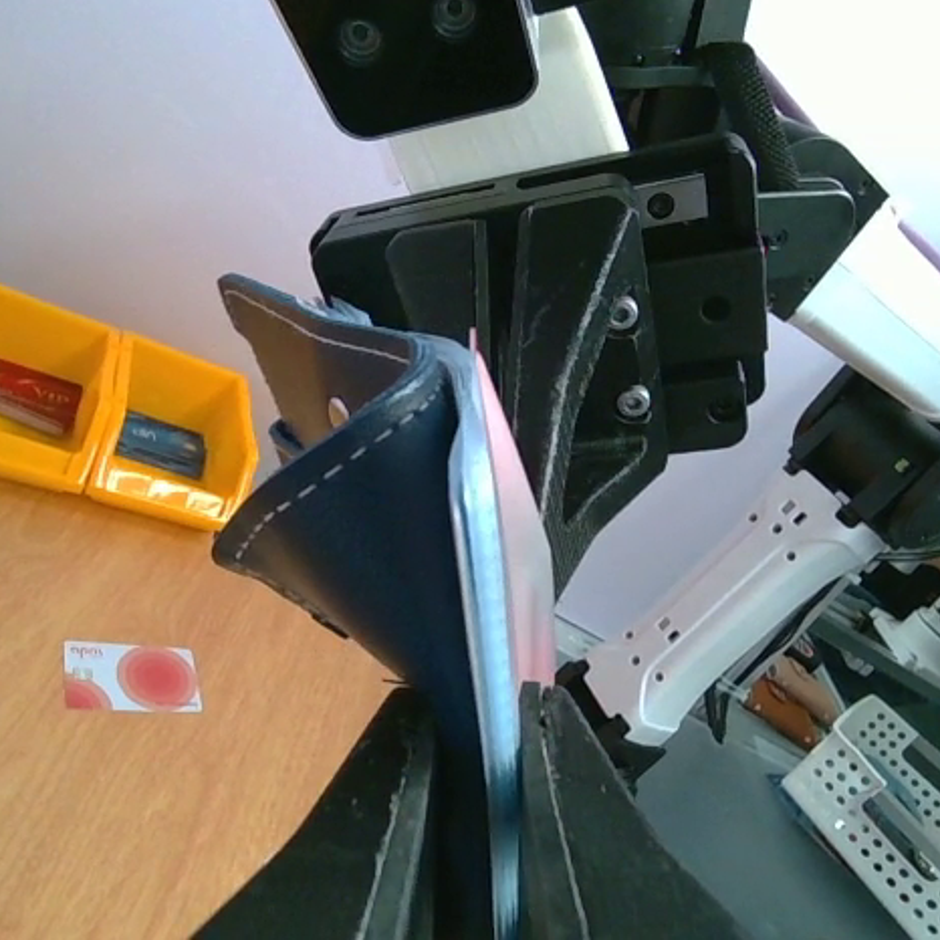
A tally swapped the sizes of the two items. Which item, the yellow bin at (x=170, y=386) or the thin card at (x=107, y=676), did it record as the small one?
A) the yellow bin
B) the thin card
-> A) the yellow bin
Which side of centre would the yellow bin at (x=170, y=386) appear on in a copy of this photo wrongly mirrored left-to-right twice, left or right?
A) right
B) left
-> B) left
